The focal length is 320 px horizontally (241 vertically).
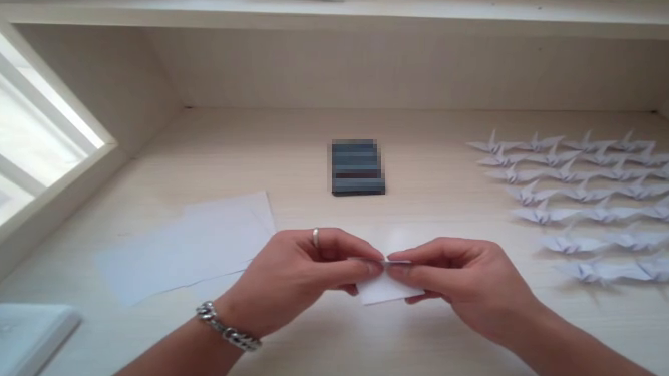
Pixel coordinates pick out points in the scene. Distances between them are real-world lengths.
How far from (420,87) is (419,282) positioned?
546 millimetres

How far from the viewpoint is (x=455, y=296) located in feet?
0.694

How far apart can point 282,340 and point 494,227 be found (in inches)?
10.62

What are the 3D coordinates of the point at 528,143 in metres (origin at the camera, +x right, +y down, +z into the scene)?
(0.323, -0.098, 0.484)

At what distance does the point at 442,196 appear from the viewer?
15.87 inches

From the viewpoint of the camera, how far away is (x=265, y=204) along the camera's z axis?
1.382 ft

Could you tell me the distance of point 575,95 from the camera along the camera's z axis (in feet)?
1.930

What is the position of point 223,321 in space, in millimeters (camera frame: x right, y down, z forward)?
(-70, 116, 218)

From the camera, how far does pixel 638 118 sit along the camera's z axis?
57.3cm

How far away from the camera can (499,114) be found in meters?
0.618

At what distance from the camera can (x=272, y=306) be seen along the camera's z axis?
0.213 m

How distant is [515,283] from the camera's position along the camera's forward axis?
20.8 cm

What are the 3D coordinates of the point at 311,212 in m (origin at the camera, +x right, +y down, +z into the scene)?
(-0.026, 0.041, 0.402)

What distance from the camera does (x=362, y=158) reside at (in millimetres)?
481
